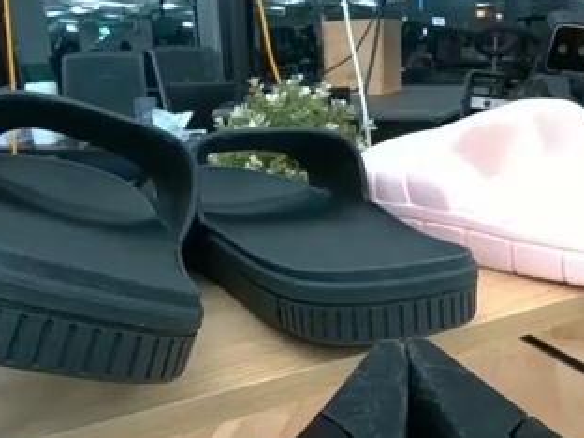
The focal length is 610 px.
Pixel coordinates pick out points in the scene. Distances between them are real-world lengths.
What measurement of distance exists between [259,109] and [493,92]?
23.2 centimetres

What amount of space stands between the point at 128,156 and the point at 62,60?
379.3 centimetres

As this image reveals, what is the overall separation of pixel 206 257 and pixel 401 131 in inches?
31.94

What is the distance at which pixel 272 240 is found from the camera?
0.268 meters

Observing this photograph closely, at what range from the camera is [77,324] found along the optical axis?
15.3 cm

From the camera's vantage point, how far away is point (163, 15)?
3691mm

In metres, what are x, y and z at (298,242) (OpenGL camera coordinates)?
(0.003, -0.010, -0.264)

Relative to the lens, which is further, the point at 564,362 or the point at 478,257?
the point at 564,362

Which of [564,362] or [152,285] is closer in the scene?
[152,285]

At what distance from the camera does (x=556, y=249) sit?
0.845ft

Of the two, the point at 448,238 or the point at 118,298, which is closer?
the point at 118,298

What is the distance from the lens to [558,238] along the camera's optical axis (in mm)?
259

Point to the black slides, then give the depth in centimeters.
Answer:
[124, 270], 17.5 centimeters

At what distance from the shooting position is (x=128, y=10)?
3.733 m

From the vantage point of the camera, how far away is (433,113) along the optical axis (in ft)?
3.490

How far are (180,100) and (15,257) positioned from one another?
2.481 m

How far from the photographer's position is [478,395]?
0.249 feet

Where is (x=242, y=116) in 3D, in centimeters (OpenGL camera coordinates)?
(-4.9, 10.4, -63.9)
